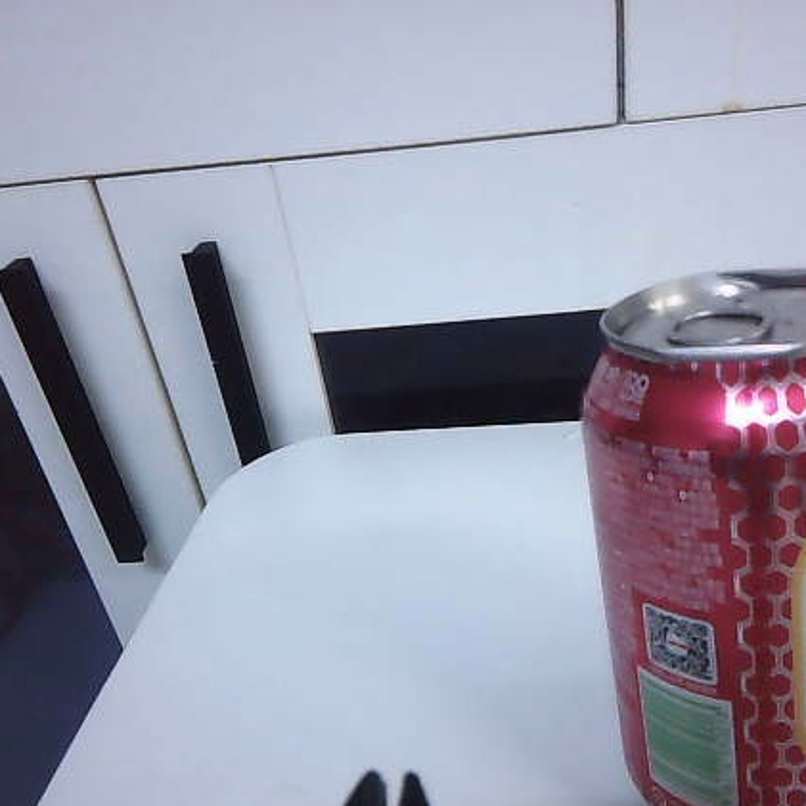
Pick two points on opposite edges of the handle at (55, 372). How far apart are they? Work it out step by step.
True span ~ 15.1 cm
Endpoints: (10, 262), (132, 562)
Apparent span = sqrt((132 - 10)**2 + (562 - 262)**2) = 324 px
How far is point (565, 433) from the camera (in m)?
0.348
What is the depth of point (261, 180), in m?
0.333
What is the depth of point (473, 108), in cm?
31.3
